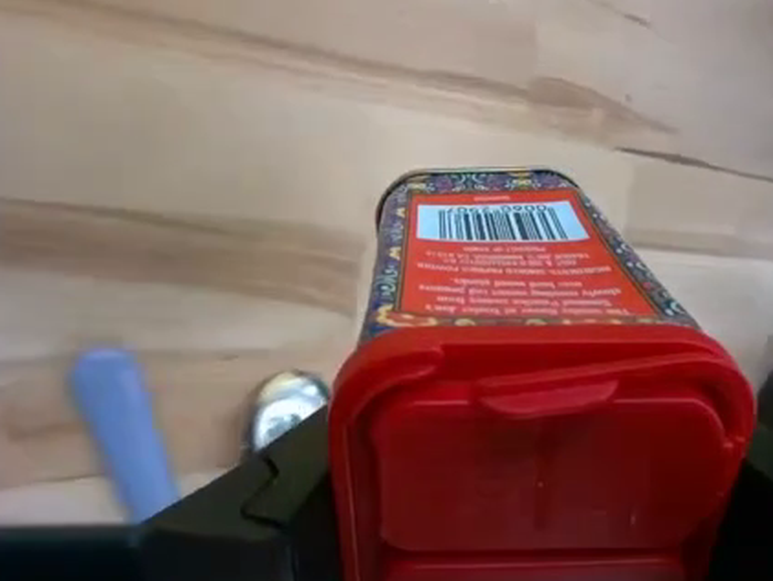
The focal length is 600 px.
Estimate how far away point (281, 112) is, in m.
0.194
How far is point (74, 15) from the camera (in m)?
0.162
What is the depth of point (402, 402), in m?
0.060
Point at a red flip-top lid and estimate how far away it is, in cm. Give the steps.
Position in the image: (541, 442)
Opposite edges: (332, 471), (735, 471)
Apparent span = 735 - 332 = 403 px
Real span ≈ 4.5 cm
Depth = focal length · real span / apparent span = 600 · 4.5 / 403 = 6.7 cm
